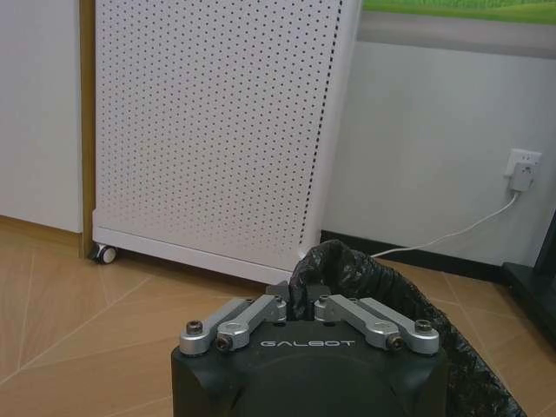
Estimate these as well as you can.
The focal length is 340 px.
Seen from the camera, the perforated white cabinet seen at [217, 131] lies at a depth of 0.730 m.
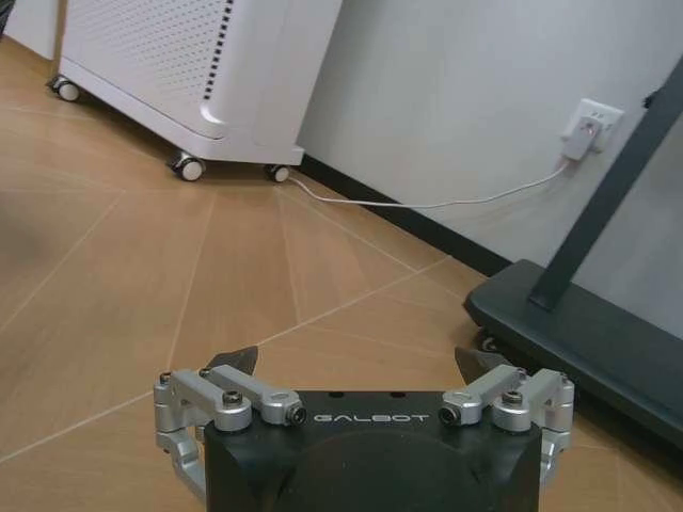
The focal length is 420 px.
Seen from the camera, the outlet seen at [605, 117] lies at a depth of 0.841 m.
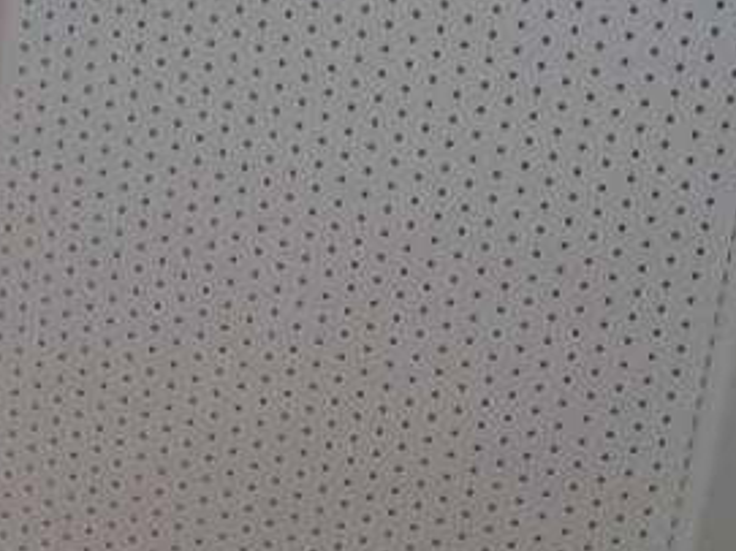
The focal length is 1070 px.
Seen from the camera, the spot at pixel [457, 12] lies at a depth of 0.731 m.
